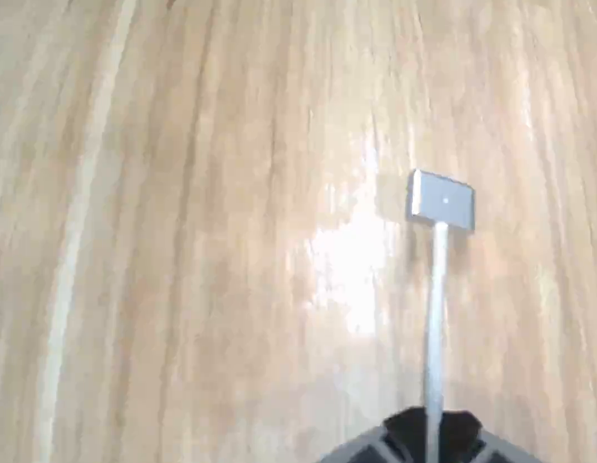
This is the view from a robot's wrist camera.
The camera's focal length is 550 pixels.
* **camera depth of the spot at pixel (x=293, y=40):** 0.187 m
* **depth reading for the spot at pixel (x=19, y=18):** 0.207 m
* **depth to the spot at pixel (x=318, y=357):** 0.138 m
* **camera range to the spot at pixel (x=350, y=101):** 0.173 m
